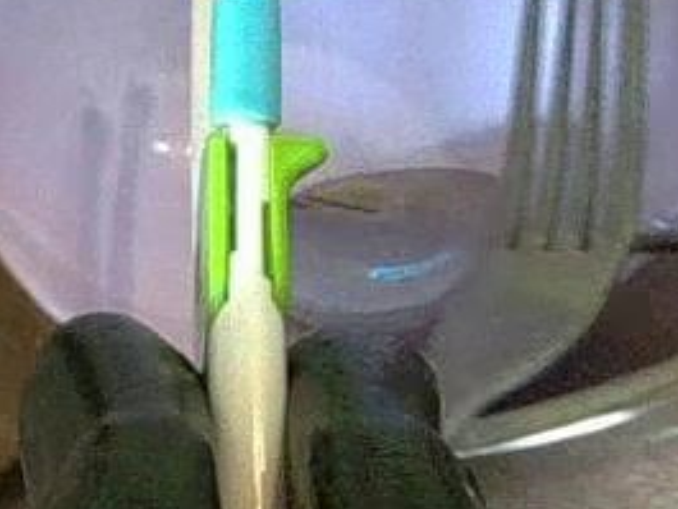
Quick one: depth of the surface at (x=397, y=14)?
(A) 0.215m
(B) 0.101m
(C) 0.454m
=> (A)
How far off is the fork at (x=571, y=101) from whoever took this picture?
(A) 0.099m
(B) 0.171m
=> (B)
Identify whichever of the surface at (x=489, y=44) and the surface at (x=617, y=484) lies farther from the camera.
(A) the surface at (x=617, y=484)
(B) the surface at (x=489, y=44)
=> (B)
